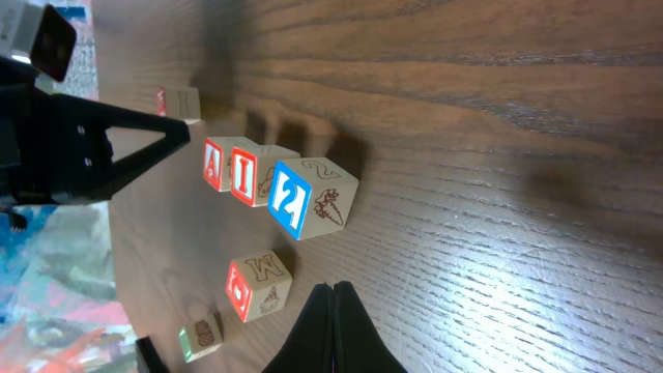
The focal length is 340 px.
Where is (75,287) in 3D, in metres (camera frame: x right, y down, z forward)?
(-0.785, 0.319, 1.032)

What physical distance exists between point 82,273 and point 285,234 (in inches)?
44.32

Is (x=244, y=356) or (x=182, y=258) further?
(x=182, y=258)

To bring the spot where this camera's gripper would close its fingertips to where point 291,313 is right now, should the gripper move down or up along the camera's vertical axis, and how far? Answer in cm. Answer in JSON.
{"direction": "down", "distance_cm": 5.1}

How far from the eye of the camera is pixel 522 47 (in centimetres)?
10.5

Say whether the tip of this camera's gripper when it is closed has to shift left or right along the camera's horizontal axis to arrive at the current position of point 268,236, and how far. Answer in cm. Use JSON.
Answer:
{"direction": "left", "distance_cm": 4.2}

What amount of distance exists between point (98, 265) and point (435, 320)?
1.218 metres

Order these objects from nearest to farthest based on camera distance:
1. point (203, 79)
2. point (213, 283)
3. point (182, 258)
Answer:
point (203, 79) → point (213, 283) → point (182, 258)

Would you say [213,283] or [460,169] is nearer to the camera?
[460,169]

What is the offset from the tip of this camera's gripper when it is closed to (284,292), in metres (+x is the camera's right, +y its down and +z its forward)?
(-0.029, 0.036, 0.126)

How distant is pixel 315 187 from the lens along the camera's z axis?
0.483 ft

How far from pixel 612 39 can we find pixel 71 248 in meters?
1.274

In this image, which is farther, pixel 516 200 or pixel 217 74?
pixel 217 74

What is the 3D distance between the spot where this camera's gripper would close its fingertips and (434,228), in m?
0.062

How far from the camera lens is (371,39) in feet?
0.498

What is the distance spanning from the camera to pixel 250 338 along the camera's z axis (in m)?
0.277

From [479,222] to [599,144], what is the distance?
0.043 meters

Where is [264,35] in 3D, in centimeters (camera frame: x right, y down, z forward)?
(-4.1, -9.7, 21.8)

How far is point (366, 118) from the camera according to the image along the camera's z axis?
0.519 feet

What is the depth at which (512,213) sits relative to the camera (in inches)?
4.43

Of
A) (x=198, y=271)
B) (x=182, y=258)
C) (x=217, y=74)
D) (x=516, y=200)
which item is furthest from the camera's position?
(x=182, y=258)

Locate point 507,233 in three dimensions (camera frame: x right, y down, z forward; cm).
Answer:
(6.1, 1.7, 11.4)

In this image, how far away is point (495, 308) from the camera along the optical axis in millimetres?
120

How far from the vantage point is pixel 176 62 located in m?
0.349

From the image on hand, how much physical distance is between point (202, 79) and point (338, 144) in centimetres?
18.8

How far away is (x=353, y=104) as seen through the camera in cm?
16.3

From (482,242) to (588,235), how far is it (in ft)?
0.106
